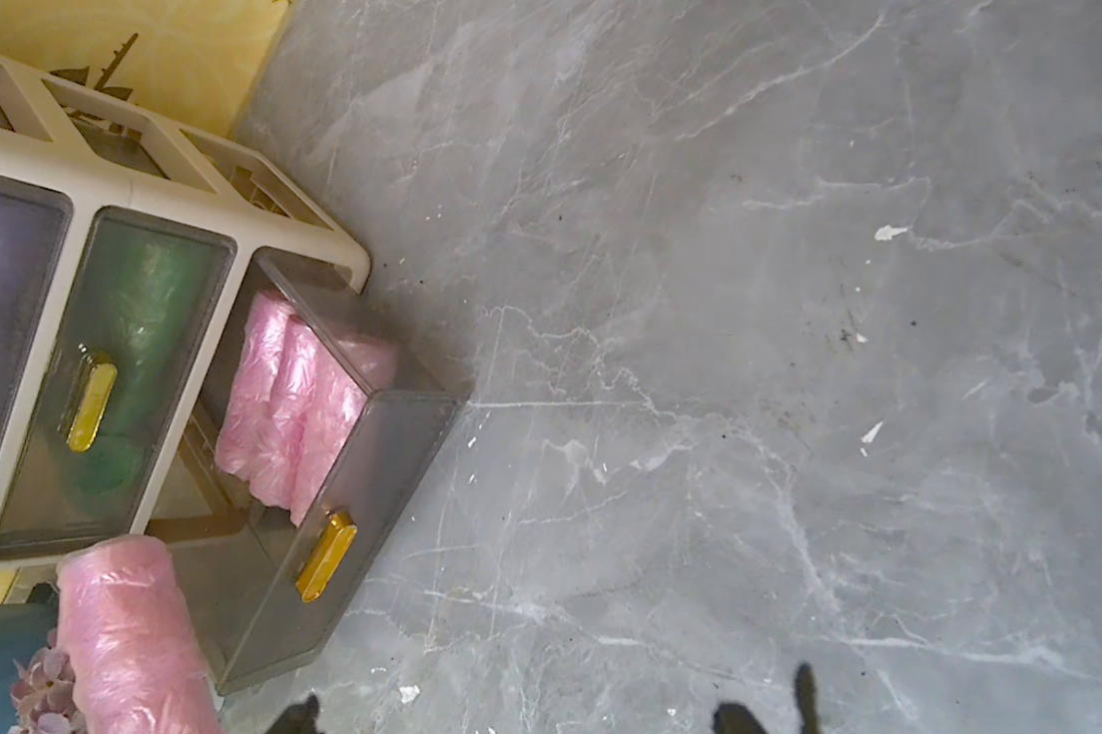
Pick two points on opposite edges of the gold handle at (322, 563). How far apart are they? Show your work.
Real size ≈ 5.1 cm
Opposite edges: (304, 601), (348, 514)
Apparent size = sqrt((348 - 304)^2 + (601 - 514)^2) = 97 px
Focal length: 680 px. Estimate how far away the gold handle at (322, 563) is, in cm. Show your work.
Depth = focal length * real size / apparent size = 680 * 5.1 / 97 = 35.8 cm
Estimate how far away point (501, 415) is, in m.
0.346
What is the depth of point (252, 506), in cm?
45.2
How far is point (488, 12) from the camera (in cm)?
37.8
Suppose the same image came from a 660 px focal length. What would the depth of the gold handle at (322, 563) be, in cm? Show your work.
Depth = focal length * real size / apparent size = 660 * 5.1 / 97 = 34.7 cm
